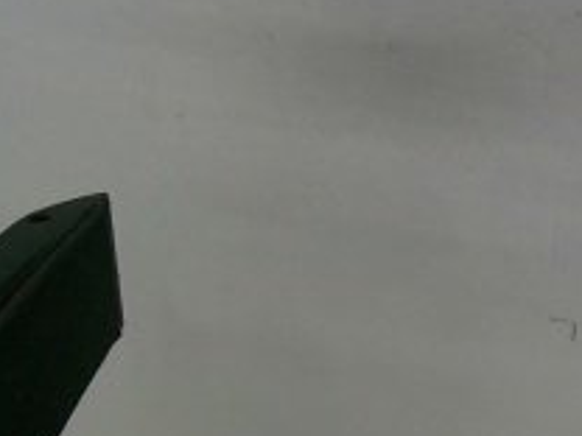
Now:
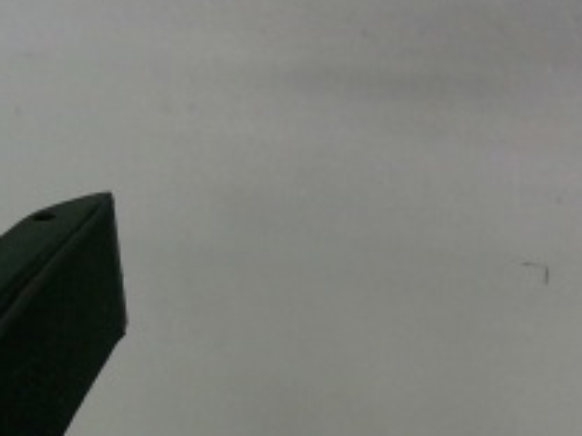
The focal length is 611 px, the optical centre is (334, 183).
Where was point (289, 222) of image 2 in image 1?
[286, 252]
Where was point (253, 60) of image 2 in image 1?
[256, 67]
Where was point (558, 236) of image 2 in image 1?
out of view
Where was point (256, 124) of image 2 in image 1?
[255, 140]
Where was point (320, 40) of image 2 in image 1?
[337, 51]
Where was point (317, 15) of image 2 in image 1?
[336, 21]
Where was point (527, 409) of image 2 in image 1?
out of view
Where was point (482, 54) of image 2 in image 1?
[525, 82]
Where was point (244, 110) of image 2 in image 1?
[243, 123]
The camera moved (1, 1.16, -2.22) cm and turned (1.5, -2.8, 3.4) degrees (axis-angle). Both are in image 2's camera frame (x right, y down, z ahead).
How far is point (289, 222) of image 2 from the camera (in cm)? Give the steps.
Match in image 1: (286, 252)
Lens distortion: small
Without the rotation = (286, 252) rotated by (-1.5, 2.8, -3.4) degrees = (320, 270)
Disparity in y = 270 - 222 = 48 px
Pixels from centre = 270 - 183 = 87 px
Depth = (focal length · move down - pixels from centre · move ahead) / disparity = (611 · 1.16 - 87 · (-2.22)) / 48 = (708.76 - (-193.14)) / 48 = 901.9 / 48 = 18.8 cm
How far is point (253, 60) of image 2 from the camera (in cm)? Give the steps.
Match in image 1: (256, 67)
Lens distortion: small
Without the rotation = (256, 67) rotated by (-1.5, 2.8, -3.4) degrees = (280, 88)
Disparity in y = 88 - 60 = 28 px
Pixels from centre = 88 - 183 = -95 px
Depth = (focal length · move down - pixels from centre · move ahead) / disparity = (611 · 1.16 - (-95) · (-2.22)) / 28 = (708.76 - 210.9) / 28 = 497.86 / 28 = 17.8 cm
